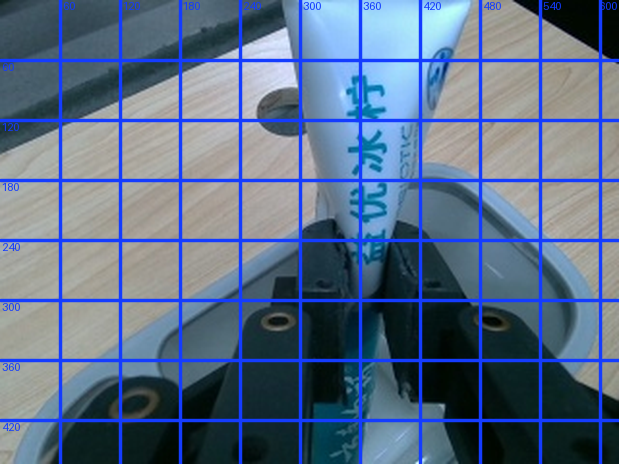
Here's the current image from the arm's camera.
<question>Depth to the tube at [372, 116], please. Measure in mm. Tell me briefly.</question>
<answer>Looks like 70 mm.</answer>
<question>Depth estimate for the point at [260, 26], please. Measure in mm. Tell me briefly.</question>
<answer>Roughly 1341 mm.</answer>
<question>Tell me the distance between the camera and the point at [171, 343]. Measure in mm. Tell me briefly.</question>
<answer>Looks like 114 mm.</answer>
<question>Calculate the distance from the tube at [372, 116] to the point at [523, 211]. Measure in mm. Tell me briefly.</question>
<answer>approx 233 mm</answer>
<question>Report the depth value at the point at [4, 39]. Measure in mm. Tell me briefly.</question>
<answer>About 1291 mm.</answer>
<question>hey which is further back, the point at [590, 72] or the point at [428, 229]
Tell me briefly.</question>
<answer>Farther: the point at [590, 72]</answer>
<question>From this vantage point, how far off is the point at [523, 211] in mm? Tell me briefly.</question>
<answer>Depth: 266 mm.</answer>
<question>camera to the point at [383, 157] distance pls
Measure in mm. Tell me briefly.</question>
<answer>74 mm or so.</answer>
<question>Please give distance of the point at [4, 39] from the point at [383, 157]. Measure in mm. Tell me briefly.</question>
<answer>approx 1644 mm</answer>
